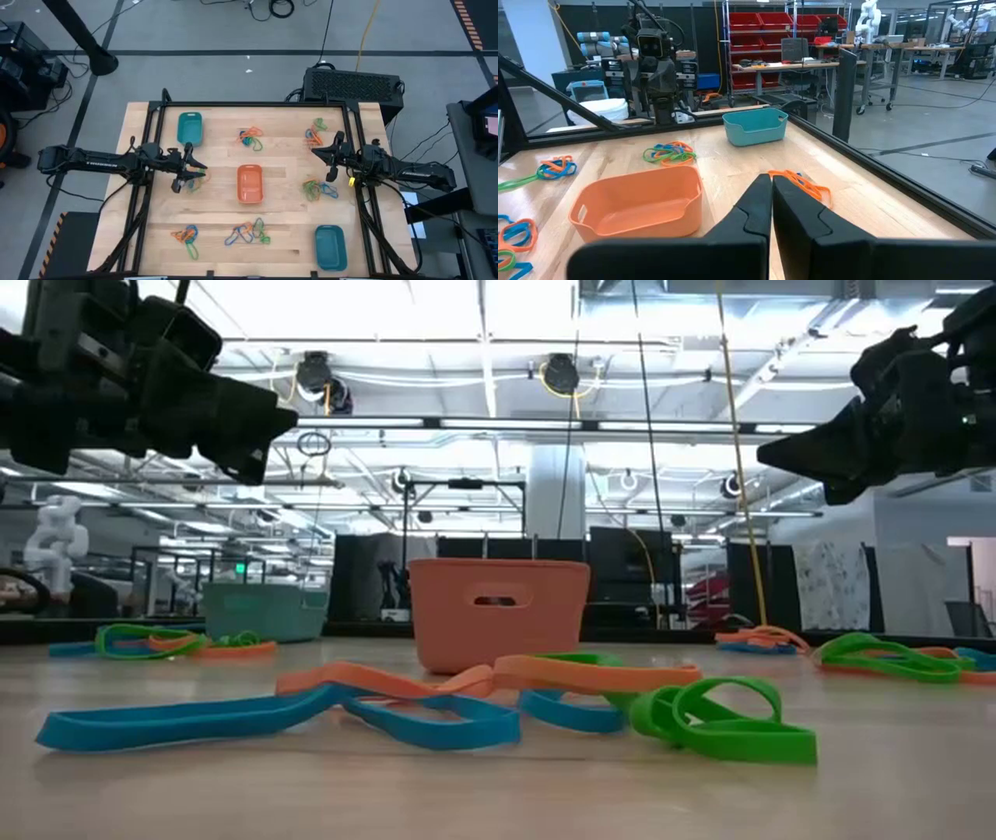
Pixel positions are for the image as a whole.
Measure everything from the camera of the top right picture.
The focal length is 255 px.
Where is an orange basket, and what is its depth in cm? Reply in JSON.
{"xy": [638, 204], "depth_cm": 38.1}
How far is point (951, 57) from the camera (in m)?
4.922
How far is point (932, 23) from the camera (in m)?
4.204
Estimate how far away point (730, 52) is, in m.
3.696
